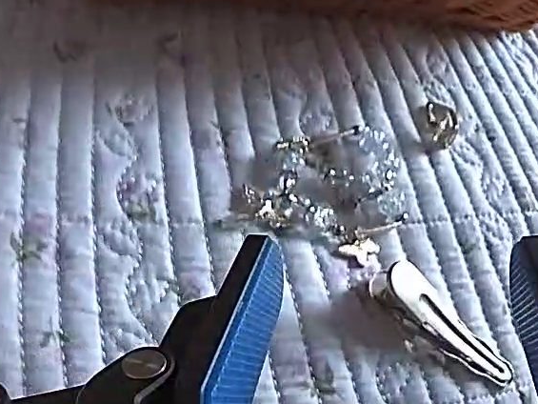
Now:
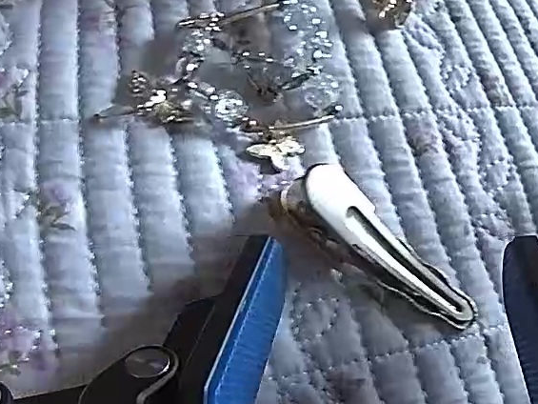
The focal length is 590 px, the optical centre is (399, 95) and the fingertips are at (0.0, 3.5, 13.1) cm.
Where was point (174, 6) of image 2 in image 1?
[269, 129]
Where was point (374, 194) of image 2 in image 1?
[435, 283]
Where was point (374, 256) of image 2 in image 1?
[438, 331]
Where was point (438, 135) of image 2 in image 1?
[481, 236]
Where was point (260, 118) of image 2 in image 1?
[346, 224]
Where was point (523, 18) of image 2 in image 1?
out of view
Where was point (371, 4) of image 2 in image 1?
[426, 128]
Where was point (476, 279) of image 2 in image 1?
[512, 349]
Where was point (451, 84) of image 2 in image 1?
[490, 194]
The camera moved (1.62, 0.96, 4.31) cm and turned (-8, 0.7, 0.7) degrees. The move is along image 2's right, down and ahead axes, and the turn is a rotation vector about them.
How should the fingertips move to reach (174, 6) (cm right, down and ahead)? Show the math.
In image 1: (269, 129)
Lens distortion: too large to triangulate
Depth by eye: about 15.6 cm
Right of the camera: about -6.3 cm
Down from the camera: about -2.5 cm
Offset = (right, down, depth) - fingertips = (-6.3, -2.5, 15.6) - (0.0, 3.5, 13.1) = (-6.3, -6.0, 2.5) cm
Between the fingers? no
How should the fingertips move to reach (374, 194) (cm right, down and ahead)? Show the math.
In image 1: (435, 283)
Lens distortion: small
Corrected for the turn = (435, 283) rotated by (8, -0.7, -0.7) degrees = (428, 195)
Disparity in x = 428 - 374 = 54 px
Pixels from centre = 428 - 399 = 29 px
Depth = (focal length * move right - pixels from centre * move ahead) / disparity = (590 * 1.62 - 29 * 4.31) / 54 = (955.8 - 124.99) / 54 = 830.81 / 54 = 15.4 cm
Right of the camera = (x - centre x) * depth / focal length = (374 - 399) * 15.4 / 590 = -0.7 cm
Down from the camera = (y - centre y) * depth / focal length = (194 - 95) * 15.4 / 590 = 2.6 cm
Offset = (right, down, depth) - fingertips = (-0.7, 2.6, 15.4) - (0.0, 3.5, 13.1) = (-0.7, -0.9, 2.3) cm
Between the fingers? no
